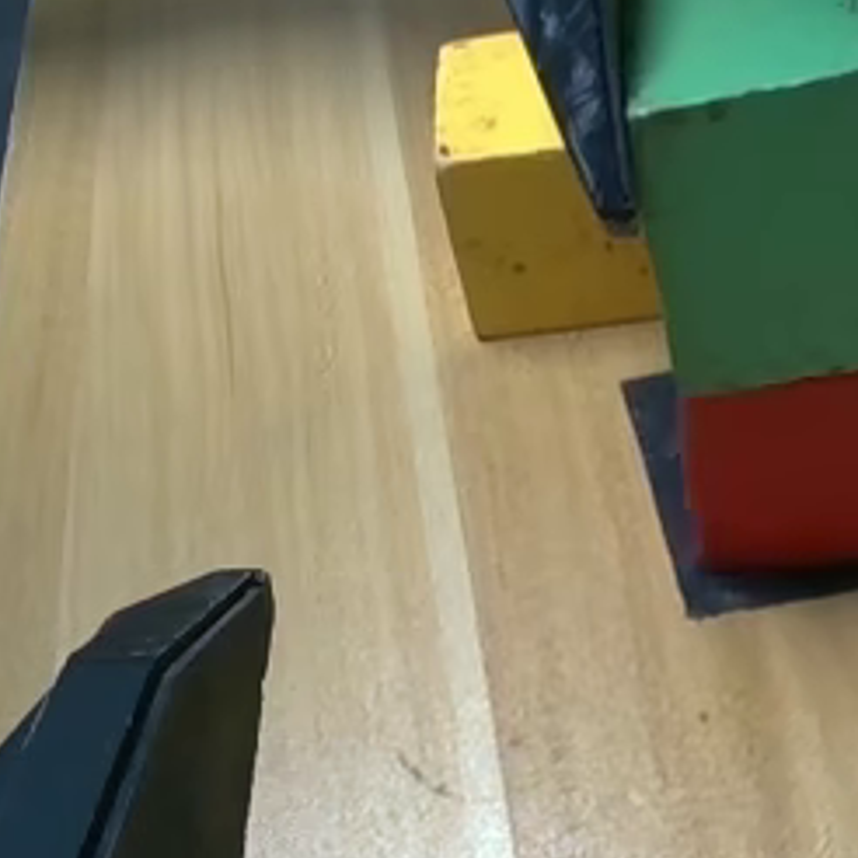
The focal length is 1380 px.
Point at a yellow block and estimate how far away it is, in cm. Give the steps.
Pixel: (531, 197)
Edge pixels: (494, 34), (568, 329)
Span in the image = sqrt((568 - 494)**2 + (329 - 34)**2) = 304 px
True span ~ 5.4 cm
Distance = focal length * true span / span in the image = 1380 * 5.4 / 304 = 24.5 cm
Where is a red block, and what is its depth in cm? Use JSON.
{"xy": [838, 458], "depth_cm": 19.3}
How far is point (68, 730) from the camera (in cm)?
9.4
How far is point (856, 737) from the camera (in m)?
0.19
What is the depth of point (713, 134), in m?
0.15
